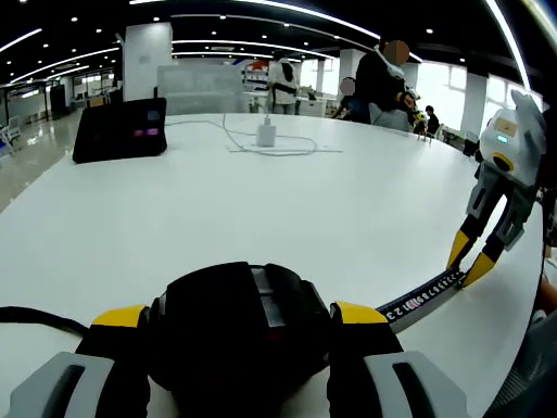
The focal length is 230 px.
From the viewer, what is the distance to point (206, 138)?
1.946 feet

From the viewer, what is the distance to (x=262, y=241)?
24.5 cm

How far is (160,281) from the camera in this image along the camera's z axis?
174 mm

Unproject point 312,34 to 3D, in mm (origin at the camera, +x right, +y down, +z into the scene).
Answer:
(1025, -4355, 4534)

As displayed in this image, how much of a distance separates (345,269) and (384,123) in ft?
4.668

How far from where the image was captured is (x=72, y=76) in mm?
3308

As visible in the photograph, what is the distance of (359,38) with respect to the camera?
13.328 feet

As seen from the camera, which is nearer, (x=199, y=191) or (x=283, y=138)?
(x=199, y=191)

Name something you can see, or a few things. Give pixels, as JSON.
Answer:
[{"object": "black strap", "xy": [24, 316]}]

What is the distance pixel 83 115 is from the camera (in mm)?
376

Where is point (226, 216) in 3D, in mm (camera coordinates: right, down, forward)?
(-64, 9, 276)

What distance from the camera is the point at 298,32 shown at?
177.80 inches

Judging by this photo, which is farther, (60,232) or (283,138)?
(283,138)

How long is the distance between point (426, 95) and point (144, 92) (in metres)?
6.261

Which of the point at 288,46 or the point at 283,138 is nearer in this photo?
the point at 283,138

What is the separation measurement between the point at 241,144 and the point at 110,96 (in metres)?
5.154

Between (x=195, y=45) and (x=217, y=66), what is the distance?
525.2 centimetres

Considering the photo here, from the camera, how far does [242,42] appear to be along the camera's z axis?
478.2cm
